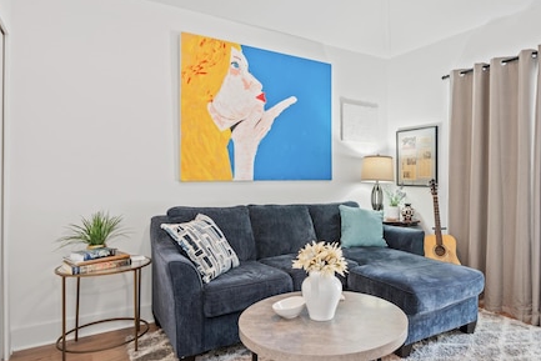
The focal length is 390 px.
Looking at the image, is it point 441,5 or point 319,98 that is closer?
point 441,5

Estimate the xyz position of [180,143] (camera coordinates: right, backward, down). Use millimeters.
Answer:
(-721, -3319, -306)

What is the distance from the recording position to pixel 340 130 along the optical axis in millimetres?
4123

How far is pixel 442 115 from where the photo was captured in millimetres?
3746

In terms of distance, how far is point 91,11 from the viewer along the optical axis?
121 inches

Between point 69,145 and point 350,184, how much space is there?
2.62 metres

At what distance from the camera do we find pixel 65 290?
2766 millimetres

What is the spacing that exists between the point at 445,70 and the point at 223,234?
8.89ft

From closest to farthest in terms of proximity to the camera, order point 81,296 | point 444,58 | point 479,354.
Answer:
point 479,354 < point 81,296 < point 444,58

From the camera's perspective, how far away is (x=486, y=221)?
3209 mm

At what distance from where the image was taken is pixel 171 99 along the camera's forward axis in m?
3.31

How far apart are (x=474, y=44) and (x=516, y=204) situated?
157 centimetres

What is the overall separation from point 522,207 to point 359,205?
1681mm

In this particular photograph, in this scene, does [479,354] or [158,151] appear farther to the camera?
[158,151]

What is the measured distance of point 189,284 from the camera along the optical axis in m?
2.36

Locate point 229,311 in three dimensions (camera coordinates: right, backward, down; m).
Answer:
(-0.24, -2.41, 0.81)

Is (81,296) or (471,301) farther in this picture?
(81,296)

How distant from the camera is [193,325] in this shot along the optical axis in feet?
7.66

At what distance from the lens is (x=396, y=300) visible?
7.64 feet

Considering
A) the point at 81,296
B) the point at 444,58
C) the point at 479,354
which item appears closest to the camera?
the point at 479,354

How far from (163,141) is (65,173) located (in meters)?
0.71

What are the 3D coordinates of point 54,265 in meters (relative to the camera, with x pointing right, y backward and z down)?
(-1.49, -2.91, 0.60)

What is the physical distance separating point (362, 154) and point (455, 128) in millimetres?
1088
